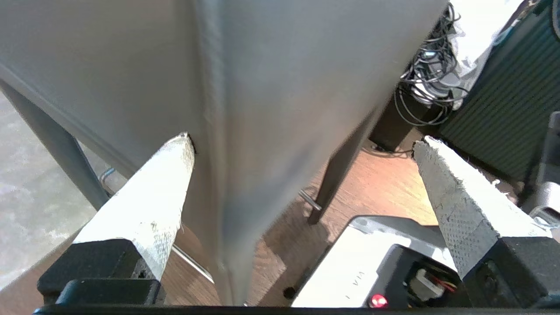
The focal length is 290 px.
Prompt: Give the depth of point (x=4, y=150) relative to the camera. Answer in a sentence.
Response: I'd estimate 79.8 centimetres.

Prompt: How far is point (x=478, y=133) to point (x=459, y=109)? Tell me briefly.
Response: Roughly 10.9 centimetres in a straight line.

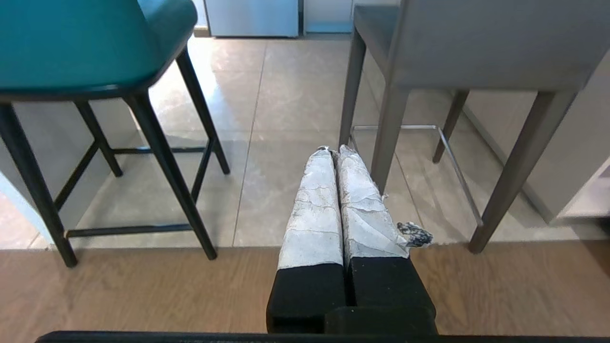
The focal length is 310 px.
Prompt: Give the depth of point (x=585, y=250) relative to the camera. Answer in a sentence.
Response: I'd estimate 92.3 centimetres.

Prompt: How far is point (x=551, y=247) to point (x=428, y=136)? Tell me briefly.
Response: Roughly 59.8 centimetres in a straight line.

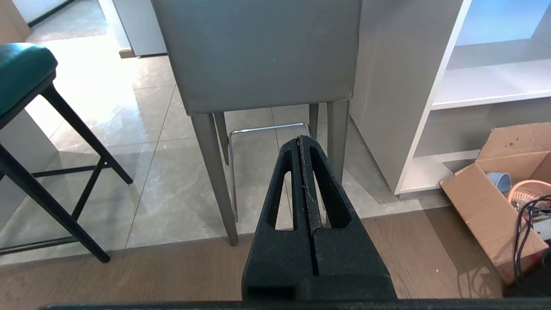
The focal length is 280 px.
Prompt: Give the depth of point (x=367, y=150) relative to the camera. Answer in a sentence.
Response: I'd estimate 123.9 centimetres.

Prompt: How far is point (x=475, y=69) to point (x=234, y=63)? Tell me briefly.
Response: Roughly 74.3 centimetres in a straight line.

